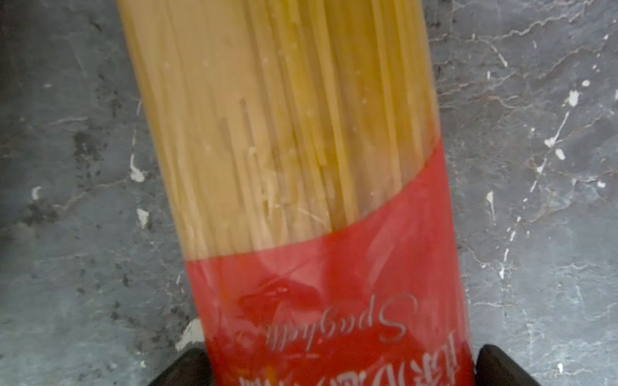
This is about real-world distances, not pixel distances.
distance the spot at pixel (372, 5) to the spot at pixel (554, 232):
3.9 in.
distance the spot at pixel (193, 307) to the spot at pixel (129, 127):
2.2 in.
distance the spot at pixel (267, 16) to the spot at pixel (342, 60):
0.7 in.
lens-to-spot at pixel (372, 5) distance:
2.7 in.
